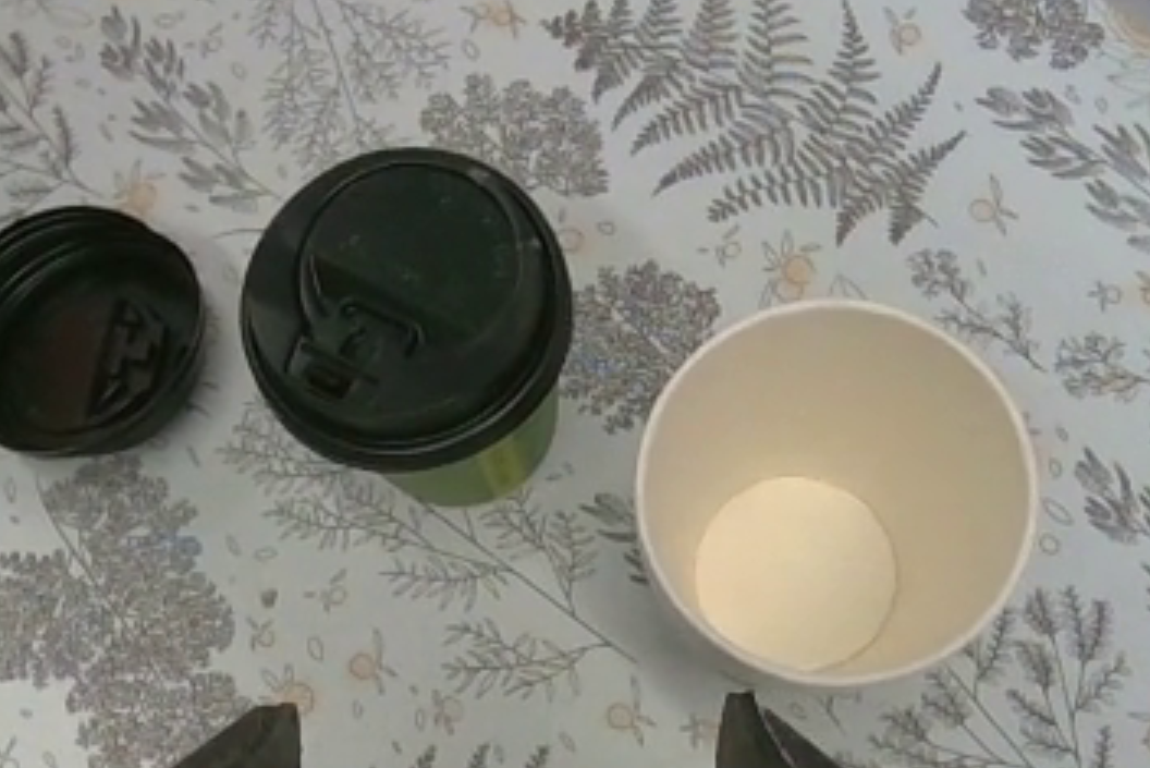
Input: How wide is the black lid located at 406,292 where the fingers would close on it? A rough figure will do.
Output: I'd say 0.08 m.
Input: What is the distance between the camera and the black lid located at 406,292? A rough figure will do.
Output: Roughly 0.33 m.
